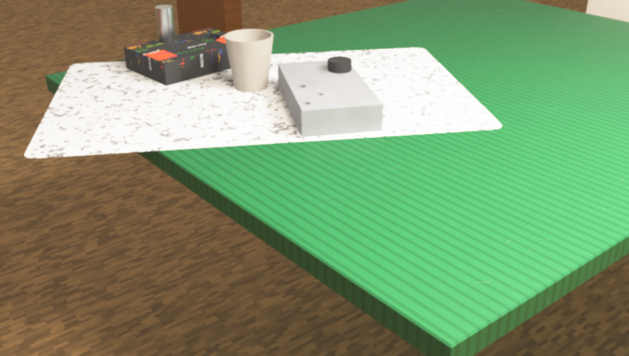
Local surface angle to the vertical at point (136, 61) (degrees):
0
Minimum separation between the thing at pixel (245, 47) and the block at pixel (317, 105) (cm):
1.2
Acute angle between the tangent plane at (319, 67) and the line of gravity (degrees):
90
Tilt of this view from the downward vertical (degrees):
63
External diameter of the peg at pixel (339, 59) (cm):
3.9
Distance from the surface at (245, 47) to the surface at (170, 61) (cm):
14.7
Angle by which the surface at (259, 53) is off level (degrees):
82
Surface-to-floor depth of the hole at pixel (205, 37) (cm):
0.9
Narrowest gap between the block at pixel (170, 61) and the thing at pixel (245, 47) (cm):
6.8
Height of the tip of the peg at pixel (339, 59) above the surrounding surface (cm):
1.7
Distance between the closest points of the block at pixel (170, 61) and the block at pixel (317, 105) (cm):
13.5
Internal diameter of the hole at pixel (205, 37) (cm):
5.5
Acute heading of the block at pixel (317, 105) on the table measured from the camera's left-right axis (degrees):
79
